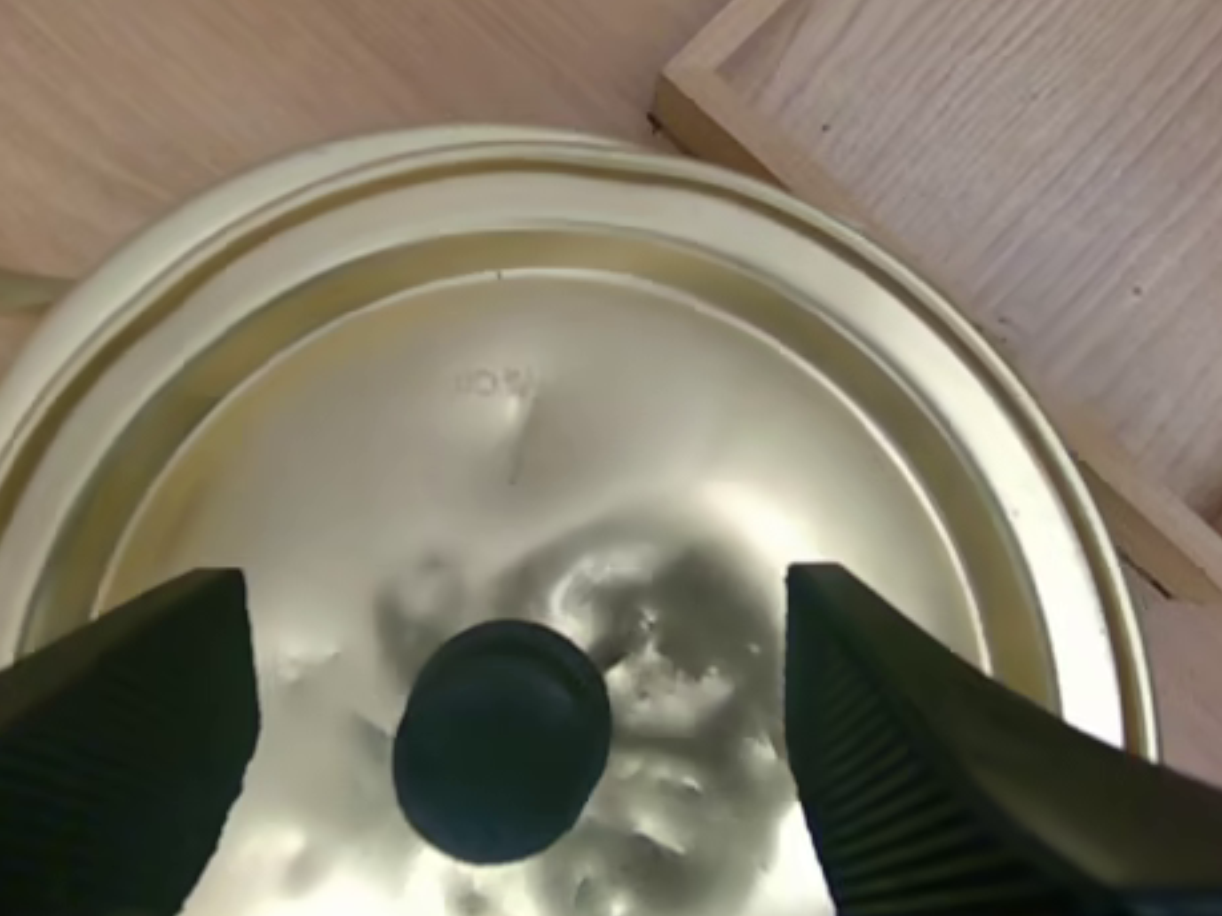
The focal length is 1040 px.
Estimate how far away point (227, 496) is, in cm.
15.2
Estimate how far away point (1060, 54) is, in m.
0.236
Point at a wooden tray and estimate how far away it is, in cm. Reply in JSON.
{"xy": [1108, 46], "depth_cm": 23.7}
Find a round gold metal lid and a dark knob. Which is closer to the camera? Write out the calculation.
Round gold metal lid: pixel (445, 379), depth ≈ 15.5 cm
Dark knob: pixel (499, 752), depth ≈ 11.8 cm
Compare the depths: 11.8 < 15.5
Answer: dark knob
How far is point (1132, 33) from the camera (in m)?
0.238
